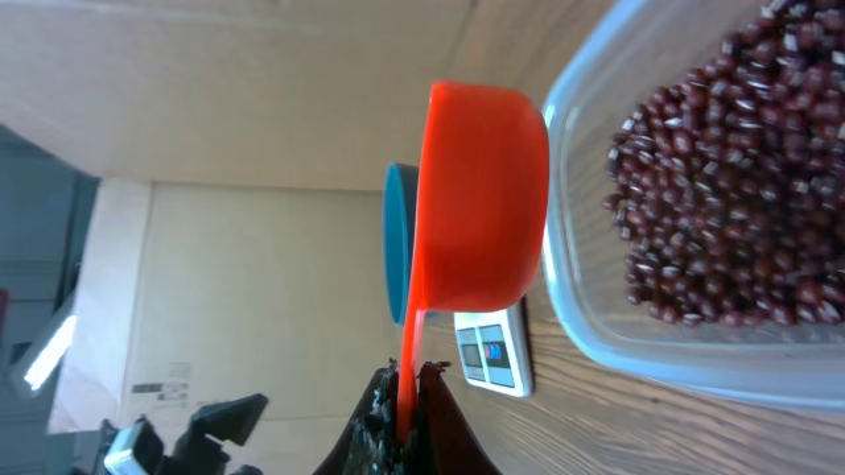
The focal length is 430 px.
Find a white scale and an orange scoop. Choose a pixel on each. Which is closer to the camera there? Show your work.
White scale: at (489, 331), depth ~ 40.5 cm
Orange scoop: at (482, 189), depth ~ 9.4 cm
Comparison: 9.4 < 40.5
Closer to the camera: orange scoop
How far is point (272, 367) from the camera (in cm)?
112.3
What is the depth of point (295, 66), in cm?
61.6
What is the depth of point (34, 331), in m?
2.48
